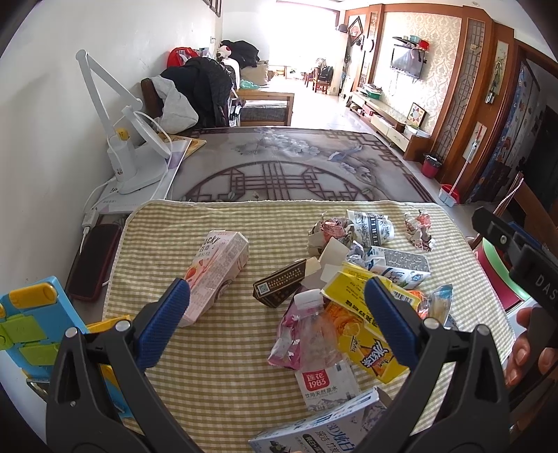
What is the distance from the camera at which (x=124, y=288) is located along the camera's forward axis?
260mm

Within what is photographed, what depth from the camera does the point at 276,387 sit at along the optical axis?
0.652 feet

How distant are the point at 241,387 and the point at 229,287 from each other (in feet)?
0.471

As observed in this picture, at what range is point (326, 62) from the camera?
3.899 metres

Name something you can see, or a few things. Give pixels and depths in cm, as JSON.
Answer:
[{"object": "checked cloth", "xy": [216, 376], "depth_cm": 20.1}]

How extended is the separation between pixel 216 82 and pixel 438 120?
104.19 inches

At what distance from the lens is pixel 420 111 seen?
2222 mm

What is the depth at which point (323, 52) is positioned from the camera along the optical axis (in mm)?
3775

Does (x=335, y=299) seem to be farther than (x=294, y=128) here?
No

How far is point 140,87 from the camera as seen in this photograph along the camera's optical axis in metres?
0.541

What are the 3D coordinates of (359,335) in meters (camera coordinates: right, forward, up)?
(0.091, 0.200, -0.130)

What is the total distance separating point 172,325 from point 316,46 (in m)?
5.444

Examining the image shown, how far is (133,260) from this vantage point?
29.8cm

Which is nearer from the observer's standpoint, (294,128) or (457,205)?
(294,128)

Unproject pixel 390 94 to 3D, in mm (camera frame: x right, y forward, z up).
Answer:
(1900, 2792, 2087)

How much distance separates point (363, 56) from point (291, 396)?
4.793 meters

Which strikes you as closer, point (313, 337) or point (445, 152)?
point (313, 337)

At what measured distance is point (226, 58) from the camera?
2335 millimetres
